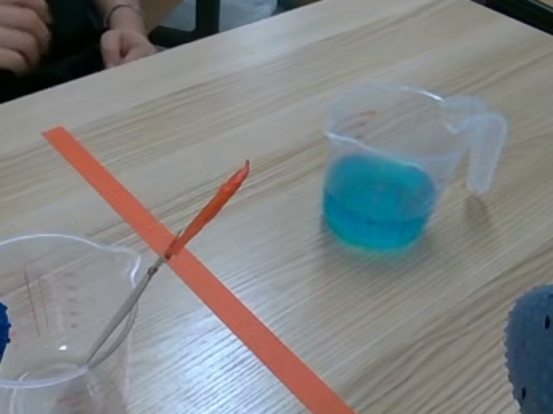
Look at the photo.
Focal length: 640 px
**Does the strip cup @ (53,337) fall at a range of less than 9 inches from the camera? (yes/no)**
No.

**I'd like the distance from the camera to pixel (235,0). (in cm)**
Its depth is about 224.8 centimeters.

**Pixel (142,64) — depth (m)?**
Approximately 0.630 meters.

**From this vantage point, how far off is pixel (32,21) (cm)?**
The depth is 61.3 centimeters.

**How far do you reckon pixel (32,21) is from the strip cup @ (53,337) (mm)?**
382 millimeters or so.

